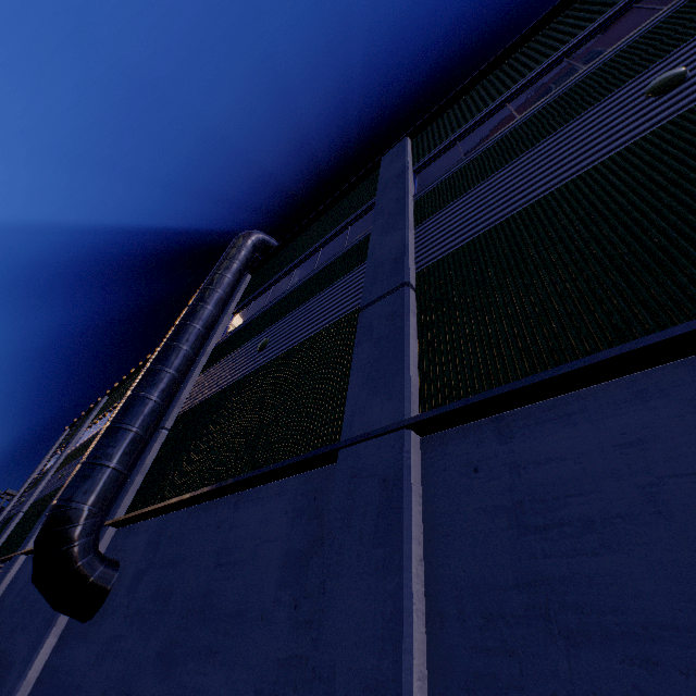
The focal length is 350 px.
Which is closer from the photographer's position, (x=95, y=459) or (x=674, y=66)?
(x=674, y=66)

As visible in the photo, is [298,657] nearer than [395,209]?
Yes

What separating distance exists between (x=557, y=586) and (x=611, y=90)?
6.38 meters

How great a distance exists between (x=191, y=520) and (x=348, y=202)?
9.62 meters

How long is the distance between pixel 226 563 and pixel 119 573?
3.58m

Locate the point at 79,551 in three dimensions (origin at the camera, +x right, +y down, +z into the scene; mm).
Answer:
(-4739, 3605, 6152)

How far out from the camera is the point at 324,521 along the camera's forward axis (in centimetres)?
380

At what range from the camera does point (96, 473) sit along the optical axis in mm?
6816

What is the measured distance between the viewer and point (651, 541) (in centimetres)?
201

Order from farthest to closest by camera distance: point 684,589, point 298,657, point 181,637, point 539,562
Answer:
point 181,637 → point 298,657 → point 539,562 → point 684,589

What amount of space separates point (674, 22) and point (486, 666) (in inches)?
318

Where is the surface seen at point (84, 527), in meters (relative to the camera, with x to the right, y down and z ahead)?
(-4.80, 3.27, 6.33)

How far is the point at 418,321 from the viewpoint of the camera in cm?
482

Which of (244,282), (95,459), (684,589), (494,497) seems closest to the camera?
(684,589)

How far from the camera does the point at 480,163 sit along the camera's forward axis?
644cm

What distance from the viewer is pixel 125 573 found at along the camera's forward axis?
626 cm

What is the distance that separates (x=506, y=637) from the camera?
86.4 inches

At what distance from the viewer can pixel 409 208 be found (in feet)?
23.2

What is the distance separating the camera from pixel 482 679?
215 cm

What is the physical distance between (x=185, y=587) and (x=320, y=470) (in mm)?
2632

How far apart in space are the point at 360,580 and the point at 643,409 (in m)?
2.49

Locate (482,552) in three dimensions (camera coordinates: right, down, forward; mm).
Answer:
(992, 1514, 2570)
